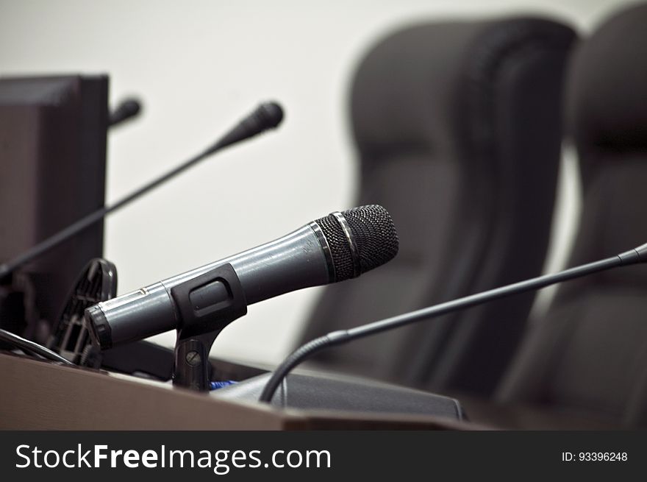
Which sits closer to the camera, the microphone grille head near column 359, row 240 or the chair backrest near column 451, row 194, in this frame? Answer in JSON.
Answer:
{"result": "microphone grille head"}
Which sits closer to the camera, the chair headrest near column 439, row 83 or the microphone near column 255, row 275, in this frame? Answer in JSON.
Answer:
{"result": "microphone"}
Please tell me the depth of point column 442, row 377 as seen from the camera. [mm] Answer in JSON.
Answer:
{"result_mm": 2014}
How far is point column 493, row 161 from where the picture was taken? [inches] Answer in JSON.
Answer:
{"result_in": 82.3}
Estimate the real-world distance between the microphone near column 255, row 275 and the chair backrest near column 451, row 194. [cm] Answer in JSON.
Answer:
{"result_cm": 108.3}
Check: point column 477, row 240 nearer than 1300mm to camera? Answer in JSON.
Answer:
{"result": false}
